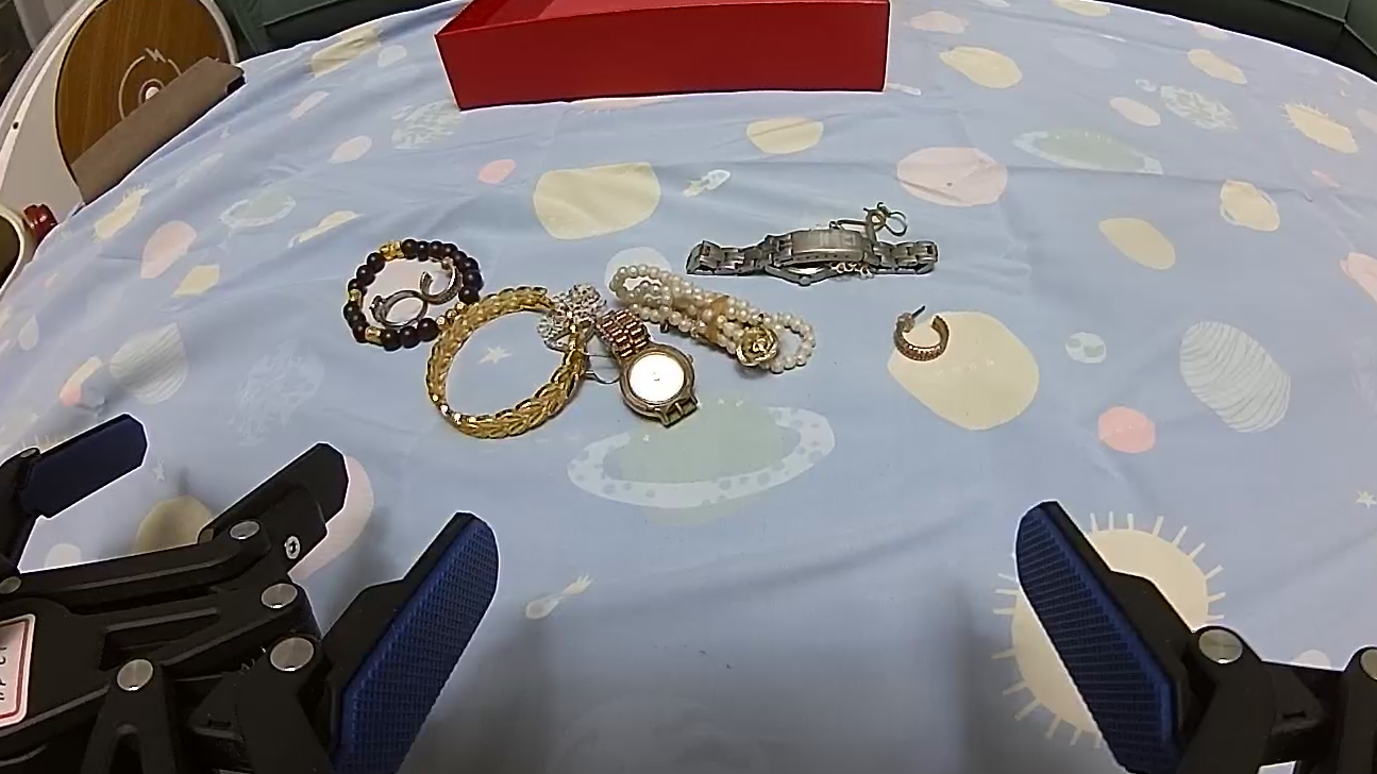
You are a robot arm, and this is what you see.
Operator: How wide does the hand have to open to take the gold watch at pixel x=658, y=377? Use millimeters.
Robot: 20 millimeters
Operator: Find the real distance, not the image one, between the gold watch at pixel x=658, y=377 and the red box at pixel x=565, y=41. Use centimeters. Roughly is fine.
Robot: 20 centimeters
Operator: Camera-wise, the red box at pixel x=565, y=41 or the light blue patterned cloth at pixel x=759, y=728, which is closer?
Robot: The light blue patterned cloth
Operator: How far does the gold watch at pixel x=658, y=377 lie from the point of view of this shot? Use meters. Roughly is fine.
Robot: 0.19 meters
